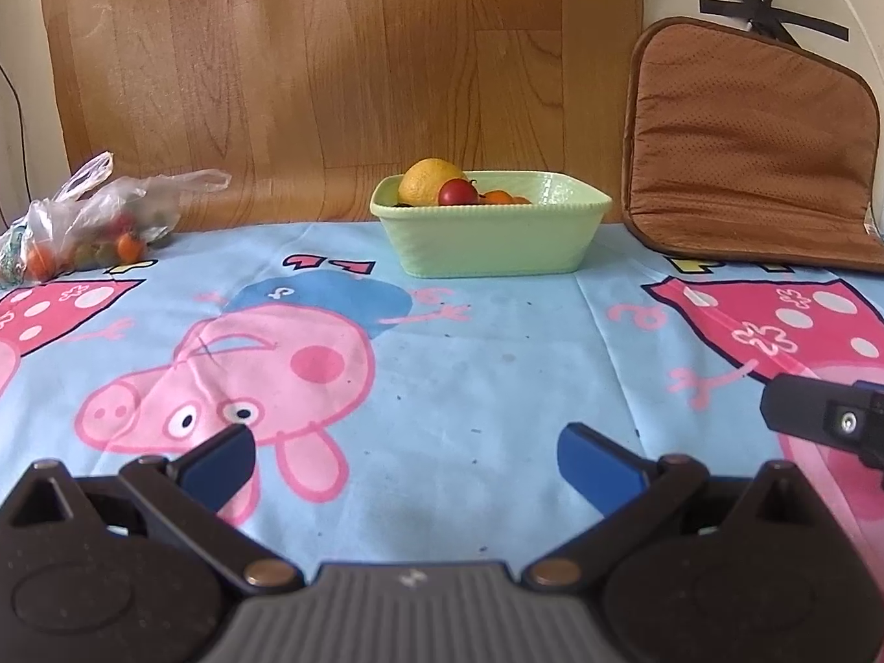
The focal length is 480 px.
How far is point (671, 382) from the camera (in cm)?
20.4
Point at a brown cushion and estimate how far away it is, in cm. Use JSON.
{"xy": [751, 140], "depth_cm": 40.6}
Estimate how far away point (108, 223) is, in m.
0.41
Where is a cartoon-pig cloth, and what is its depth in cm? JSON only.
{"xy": [773, 328], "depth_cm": 23.6}
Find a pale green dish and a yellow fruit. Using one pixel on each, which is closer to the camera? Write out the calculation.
Pale green dish: pixel (546, 234), depth ≈ 30.8 cm
Yellow fruit: pixel (420, 185), depth ≈ 38.3 cm
Depths: 30.8 < 38.3
Closer to the camera: pale green dish
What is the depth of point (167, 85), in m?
0.49
